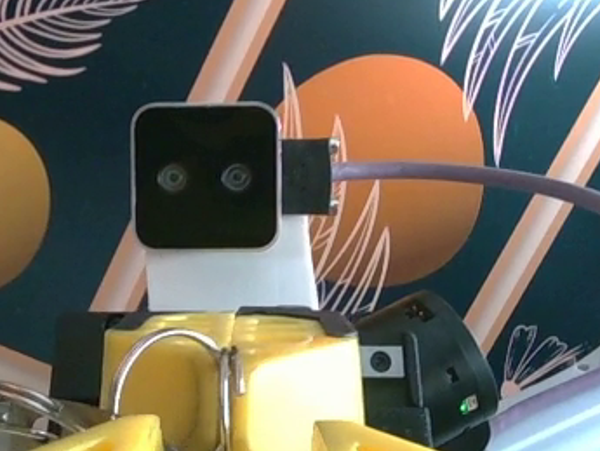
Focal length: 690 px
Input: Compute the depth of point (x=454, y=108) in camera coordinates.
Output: Looks like 0.67 m.
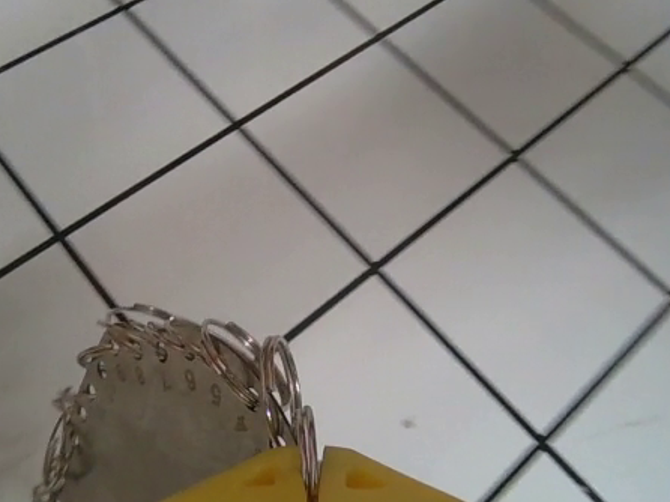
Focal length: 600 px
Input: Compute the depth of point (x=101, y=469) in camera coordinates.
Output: Looks like 0.14 m.
